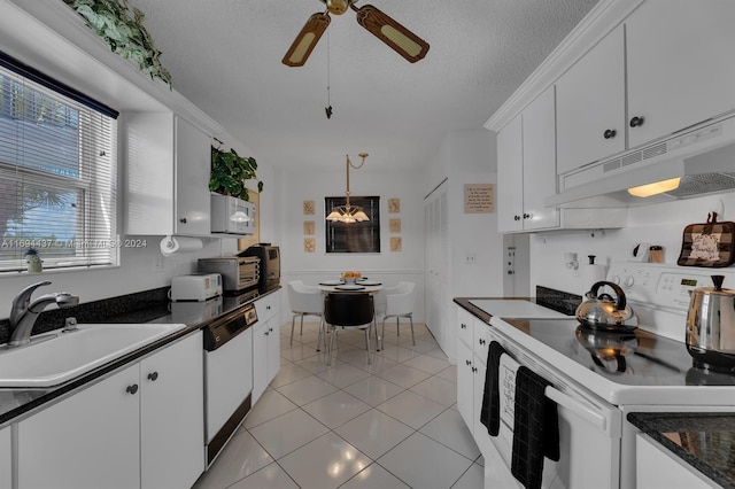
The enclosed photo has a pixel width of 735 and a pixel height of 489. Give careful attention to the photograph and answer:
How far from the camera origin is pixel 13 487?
0.79 meters

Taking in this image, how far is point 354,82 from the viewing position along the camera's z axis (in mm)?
2373

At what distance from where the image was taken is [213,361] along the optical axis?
1.82 metres

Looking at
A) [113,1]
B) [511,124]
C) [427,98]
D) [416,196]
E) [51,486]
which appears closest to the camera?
[51,486]

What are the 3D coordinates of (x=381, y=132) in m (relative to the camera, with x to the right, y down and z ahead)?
(0.16, -1.24, 3.46)

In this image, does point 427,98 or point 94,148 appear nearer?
point 94,148

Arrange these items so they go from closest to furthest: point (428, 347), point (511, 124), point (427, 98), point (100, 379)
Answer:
point (100, 379), point (511, 124), point (427, 98), point (428, 347)

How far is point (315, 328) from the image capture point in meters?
4.91

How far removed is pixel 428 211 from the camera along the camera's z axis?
15.6 ft

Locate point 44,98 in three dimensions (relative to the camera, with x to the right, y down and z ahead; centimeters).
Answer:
(-160, -73, 155)

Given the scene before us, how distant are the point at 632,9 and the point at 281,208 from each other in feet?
15.3

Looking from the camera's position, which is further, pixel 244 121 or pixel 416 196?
pixel 416 196

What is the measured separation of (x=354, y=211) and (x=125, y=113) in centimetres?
330

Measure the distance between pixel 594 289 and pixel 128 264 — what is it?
8.78 feet

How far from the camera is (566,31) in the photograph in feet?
6.05

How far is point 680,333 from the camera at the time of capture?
123cm

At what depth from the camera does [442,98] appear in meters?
2.66

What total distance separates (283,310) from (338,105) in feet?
11.0

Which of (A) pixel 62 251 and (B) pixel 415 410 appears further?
(B) pixel 415 410

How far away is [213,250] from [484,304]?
260 centimetres

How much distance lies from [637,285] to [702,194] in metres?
0.43

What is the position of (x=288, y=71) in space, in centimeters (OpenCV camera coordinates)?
(-56, -123, 223)

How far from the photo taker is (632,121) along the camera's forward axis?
1195mm
